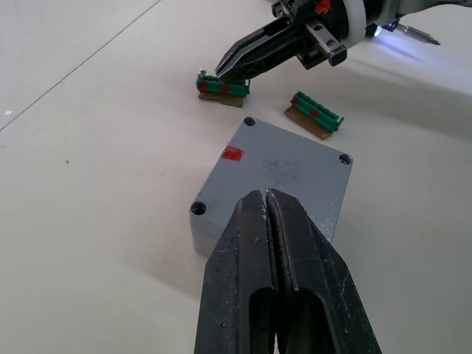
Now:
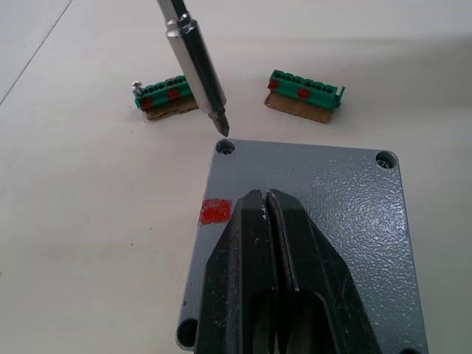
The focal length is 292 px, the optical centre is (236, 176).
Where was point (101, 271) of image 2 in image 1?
[142, 183]
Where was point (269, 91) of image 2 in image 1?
[290, 104]
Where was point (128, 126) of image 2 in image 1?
[184, 99]
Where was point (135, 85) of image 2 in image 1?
[201, 71]
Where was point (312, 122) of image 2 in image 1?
[314, 136]
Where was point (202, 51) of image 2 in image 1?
moved
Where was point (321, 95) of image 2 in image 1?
[326, 118]
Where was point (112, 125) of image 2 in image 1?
[172, 94]
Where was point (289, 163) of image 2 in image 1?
[284, 146]
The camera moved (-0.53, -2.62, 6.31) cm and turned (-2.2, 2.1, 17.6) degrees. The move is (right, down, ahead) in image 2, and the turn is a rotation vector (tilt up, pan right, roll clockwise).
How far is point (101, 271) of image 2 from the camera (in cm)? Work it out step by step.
Match in image 1: (142, 183)
Lens distortion: small
Corrected for the turn = (142, 183) rotated by (2.2, -2.1, -17.6) degrees = (135, 202)
Parallax in y = 202 - 271 = -69 px
Pixels from centre = 202 - 176 = 26 px
Depth = (focal length * move down - pixels from centre * move ahead) / parallax = (292 * (-2.62) - 26 * 6.31) / (-69) = (-765.04 - 164.06) / (-69) = -929.1 / (-69) = 13.5 cm
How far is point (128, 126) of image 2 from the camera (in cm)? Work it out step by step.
Match in image 1: (184, 99)
Lens distortion: small
Corrected for the turn = (184, 99) rotated by (2.2, -2.1, -17.6) degrees = (149, 108)
Parallax in x = 149 - 128 = 21 px
Pixels from centre = 149 - 236 = -87 px
Depth = (focal length * move right - pixels from centre * move ahead) / parallax = (292 * (-0.53) - (-87) * 6.31) / 21 = (-154.76 - (-548.97)) / 21 = 394.21 / 21 = 18.8 cm
